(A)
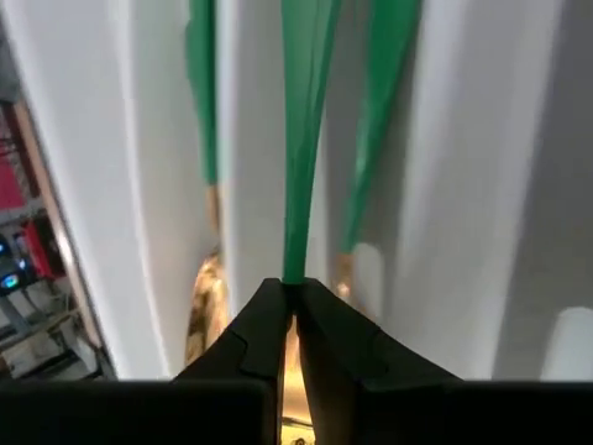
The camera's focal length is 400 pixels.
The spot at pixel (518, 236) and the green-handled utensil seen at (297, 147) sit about 6 cm from each other.
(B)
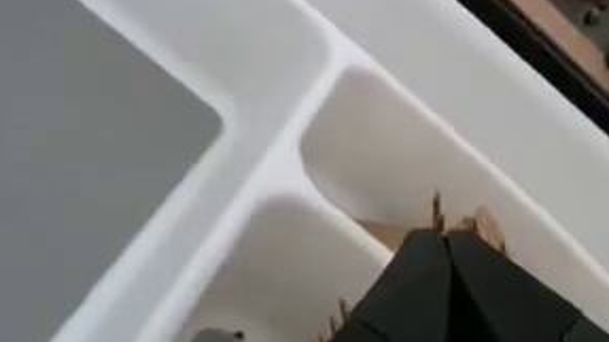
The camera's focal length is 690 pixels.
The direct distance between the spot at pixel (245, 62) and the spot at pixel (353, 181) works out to 5 cm.
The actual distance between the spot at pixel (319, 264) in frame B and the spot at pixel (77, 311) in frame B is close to 5 cm.
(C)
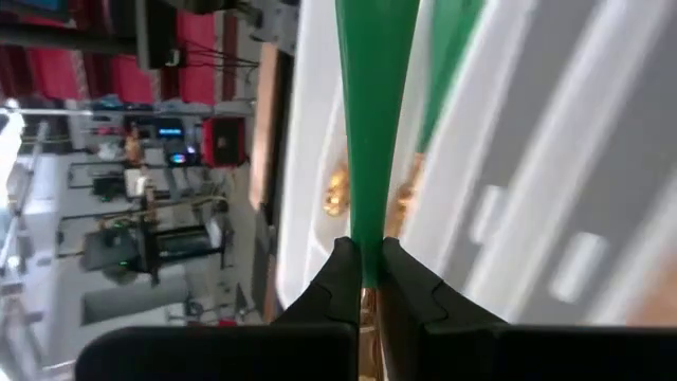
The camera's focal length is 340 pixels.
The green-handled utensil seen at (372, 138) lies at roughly 9 cm from the camera.
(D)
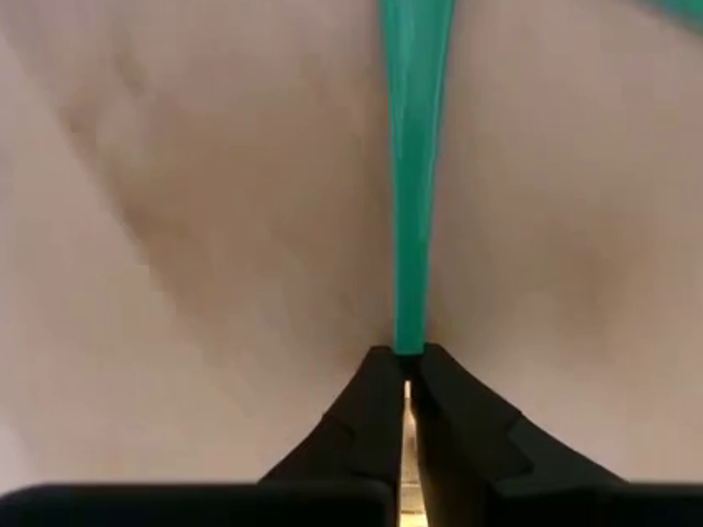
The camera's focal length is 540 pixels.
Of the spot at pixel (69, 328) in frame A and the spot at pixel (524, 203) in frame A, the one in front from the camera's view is the spot at pixel (524, 203) in frame A.
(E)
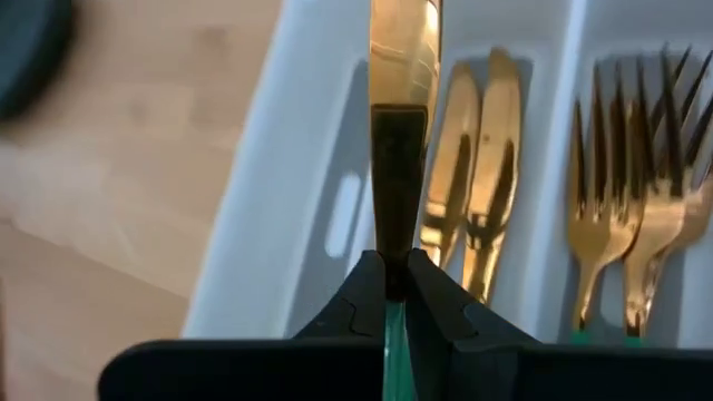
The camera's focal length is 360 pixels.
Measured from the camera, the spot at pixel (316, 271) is 18 cm away.
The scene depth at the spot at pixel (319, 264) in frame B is 16 cm.
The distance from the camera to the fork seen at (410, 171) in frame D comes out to 10 cm.
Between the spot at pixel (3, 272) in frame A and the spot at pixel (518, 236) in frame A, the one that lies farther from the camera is the spot at pixel (3, 272) in frame A.
